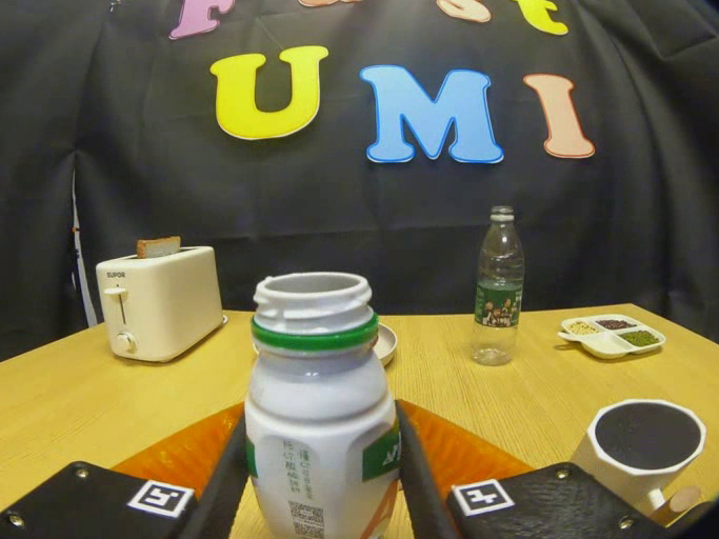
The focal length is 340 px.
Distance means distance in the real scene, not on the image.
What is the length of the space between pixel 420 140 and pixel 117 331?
74.4cm

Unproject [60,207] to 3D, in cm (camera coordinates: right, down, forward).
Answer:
(-78.4, -19.2, 64.5)

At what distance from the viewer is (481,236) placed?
0.773 metres

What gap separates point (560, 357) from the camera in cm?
41.6

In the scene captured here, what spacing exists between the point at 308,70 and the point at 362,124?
0.227 meters

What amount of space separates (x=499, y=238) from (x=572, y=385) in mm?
227

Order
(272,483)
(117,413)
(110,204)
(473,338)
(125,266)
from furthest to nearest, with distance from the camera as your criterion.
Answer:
1. (110,204)
2. (473,338)
3. (125,266)
4. (117,413)
5. (272,483)

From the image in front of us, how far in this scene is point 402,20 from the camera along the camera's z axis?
2.300 ft

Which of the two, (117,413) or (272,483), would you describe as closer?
(272,483)

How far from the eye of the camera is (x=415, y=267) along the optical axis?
78.3cm

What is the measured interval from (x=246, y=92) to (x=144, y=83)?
0.339 meters

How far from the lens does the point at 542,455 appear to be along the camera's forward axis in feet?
0.736

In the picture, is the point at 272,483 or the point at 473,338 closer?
the point at 272,483

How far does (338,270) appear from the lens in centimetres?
78.4

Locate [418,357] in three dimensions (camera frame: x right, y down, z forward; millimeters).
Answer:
(86, 144, 477)

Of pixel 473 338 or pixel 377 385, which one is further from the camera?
pixel 473 338

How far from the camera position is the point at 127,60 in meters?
0.669

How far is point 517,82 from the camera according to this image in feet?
2.345

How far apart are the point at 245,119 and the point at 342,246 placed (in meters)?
0.432

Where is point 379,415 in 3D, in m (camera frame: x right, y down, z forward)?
(0.007, 0.052, 0.099)

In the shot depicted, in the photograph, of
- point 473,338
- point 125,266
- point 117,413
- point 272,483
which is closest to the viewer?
point 272,483

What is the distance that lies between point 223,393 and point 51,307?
70.9 cm

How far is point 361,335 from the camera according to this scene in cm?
9.6
